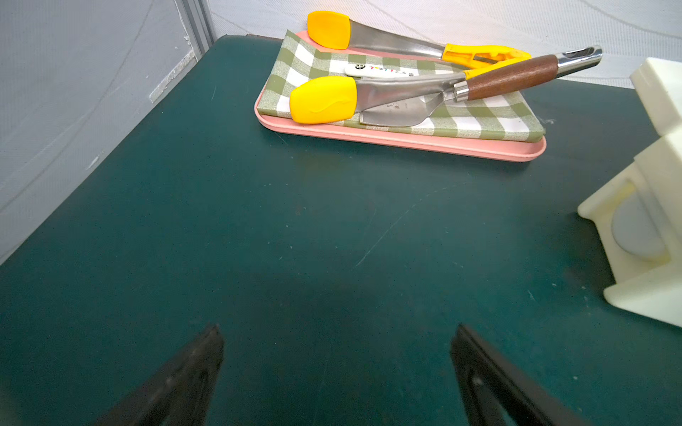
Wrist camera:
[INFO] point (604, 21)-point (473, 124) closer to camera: Point (473, 124)
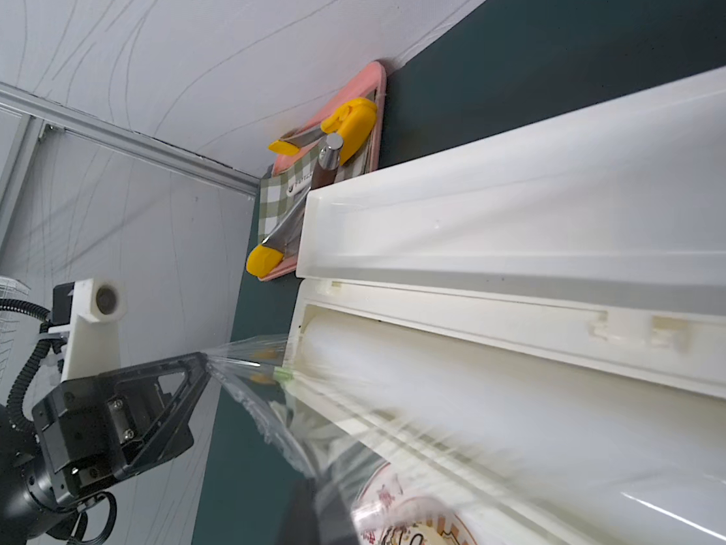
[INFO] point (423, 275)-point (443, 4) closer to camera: Point (423, 275)
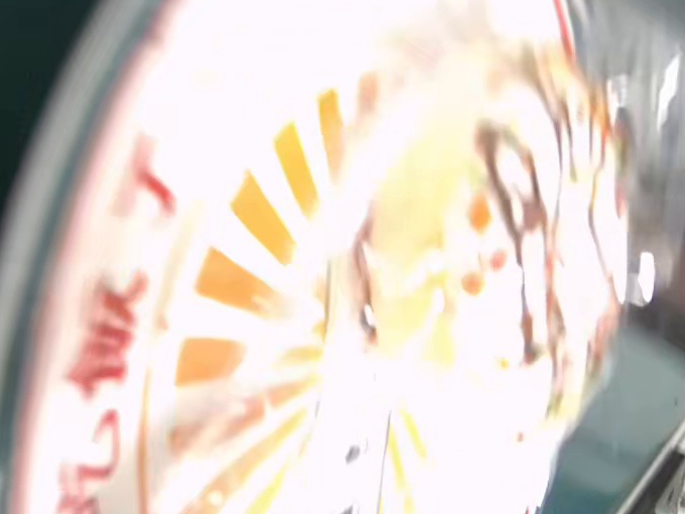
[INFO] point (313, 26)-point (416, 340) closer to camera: Point (313, 26)
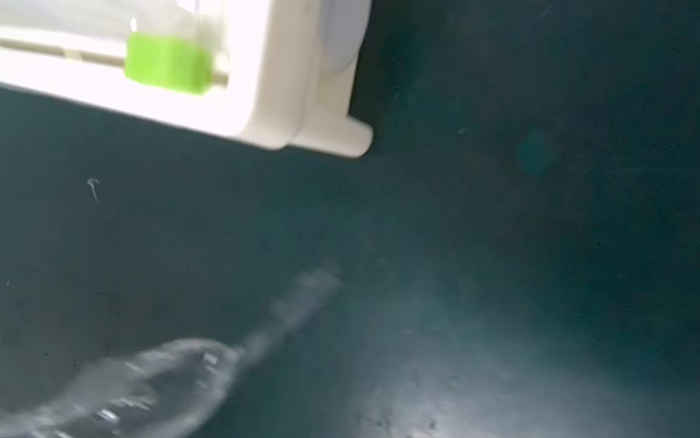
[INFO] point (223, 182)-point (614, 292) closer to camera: Point (614, 292)
